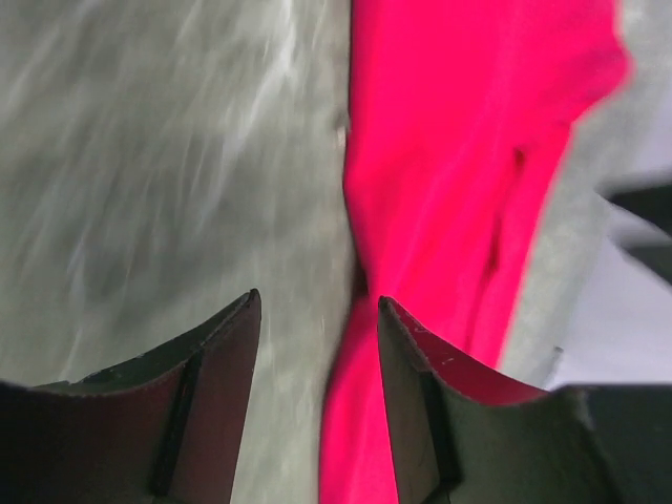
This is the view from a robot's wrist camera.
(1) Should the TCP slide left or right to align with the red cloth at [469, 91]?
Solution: right
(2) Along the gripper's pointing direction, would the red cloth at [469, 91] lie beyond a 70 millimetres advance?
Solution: yep
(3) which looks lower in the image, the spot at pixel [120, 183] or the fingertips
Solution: the fingertips
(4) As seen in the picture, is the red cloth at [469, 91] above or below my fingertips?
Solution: above
